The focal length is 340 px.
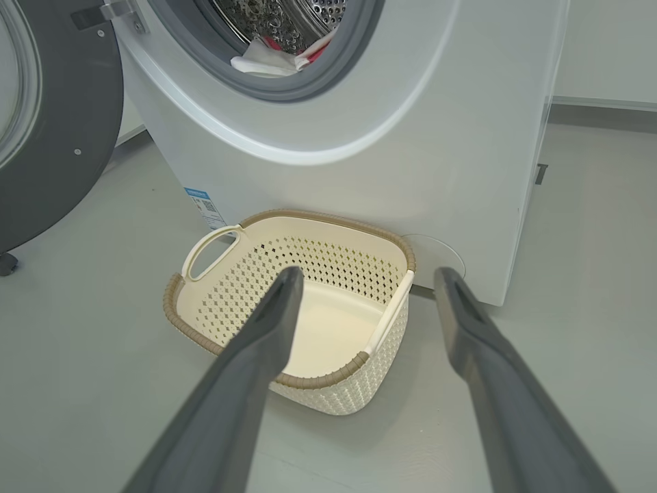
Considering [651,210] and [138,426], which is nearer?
[138,426]

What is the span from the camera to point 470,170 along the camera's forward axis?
36.5 cm

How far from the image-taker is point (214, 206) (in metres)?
0.653

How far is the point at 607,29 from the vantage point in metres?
0.671

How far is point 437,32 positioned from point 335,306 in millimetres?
402

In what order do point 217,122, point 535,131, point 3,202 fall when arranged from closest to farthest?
point 535,131, point 3,202, point 217,122

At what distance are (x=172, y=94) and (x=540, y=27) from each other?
1.538 ft

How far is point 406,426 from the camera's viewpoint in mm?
406

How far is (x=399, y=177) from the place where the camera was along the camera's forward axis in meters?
0.414

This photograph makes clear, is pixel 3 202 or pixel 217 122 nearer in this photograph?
pixel 3 202

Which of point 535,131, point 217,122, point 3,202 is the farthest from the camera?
point 217,122

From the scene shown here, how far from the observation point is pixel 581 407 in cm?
37.5

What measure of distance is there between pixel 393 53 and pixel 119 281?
2.298 feet

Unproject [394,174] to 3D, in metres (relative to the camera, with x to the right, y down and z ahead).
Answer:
(0.079, -0.088, 0.415)

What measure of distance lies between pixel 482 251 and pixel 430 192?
107mm

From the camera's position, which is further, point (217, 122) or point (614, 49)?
point (614, 49)

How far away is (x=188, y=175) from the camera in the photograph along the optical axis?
0.625 metres

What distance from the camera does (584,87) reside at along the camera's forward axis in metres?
0.758

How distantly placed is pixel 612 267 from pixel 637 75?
19.19 inches

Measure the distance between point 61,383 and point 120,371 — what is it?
104 mm

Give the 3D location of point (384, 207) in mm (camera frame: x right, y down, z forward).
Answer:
(74, -53, 459)

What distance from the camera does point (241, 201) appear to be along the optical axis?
60.2 cm

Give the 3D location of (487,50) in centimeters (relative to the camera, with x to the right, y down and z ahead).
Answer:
(13.3, -16.5, 28.6)
